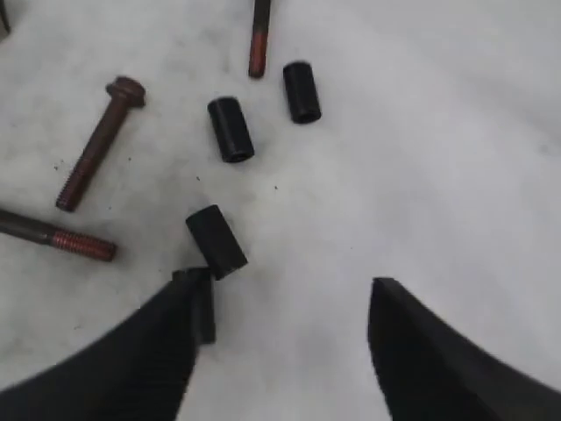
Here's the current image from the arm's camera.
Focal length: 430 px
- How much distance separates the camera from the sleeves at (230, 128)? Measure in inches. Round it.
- 9 inches
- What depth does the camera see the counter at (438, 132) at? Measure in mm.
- 282 millimetres
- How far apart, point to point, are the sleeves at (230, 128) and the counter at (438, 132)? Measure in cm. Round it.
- 14 centimetres
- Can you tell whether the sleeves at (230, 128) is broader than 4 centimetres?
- nope
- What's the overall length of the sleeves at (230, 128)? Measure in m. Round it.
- 0.04 metres
